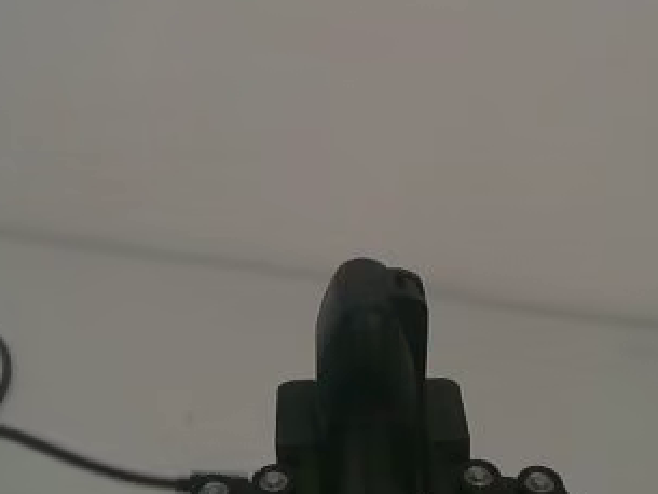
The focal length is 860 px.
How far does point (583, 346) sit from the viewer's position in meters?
0.533

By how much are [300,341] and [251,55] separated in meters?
0.187

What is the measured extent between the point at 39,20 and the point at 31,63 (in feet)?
0.112

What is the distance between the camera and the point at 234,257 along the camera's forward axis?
2.068 feet

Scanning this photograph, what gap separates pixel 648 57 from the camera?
1.583 ft

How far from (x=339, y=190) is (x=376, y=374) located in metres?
0.429

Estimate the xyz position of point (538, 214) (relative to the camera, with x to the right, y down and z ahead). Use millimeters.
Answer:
(134, -21, 547)

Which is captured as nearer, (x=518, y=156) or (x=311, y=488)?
(x=311, y=488)

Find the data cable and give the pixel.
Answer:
[93, 462]

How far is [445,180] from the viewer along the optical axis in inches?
21.80

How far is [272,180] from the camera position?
59.0 centimetres

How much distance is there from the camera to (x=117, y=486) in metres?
0.414

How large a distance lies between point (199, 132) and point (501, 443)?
0.292 metres

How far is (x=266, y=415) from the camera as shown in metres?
0.467

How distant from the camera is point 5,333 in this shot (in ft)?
1.772

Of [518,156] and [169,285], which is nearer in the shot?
[518,156]

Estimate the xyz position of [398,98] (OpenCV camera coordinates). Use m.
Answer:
(0.043, -0.094, 0.536)

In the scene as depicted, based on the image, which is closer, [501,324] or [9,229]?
[501,324]
